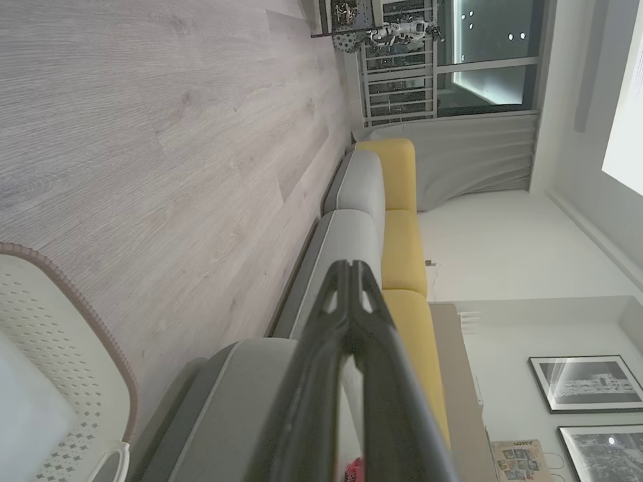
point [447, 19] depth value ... 3.160 meters
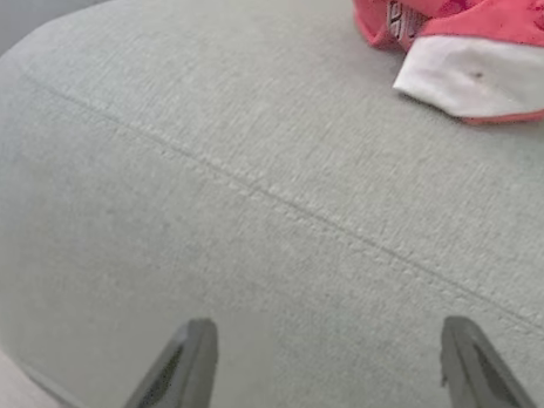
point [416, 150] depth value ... 0.286 meters
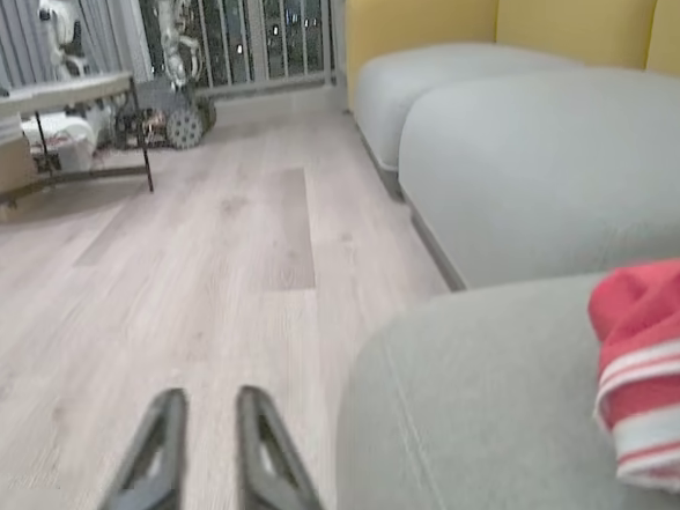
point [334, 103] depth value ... 3.734 meters
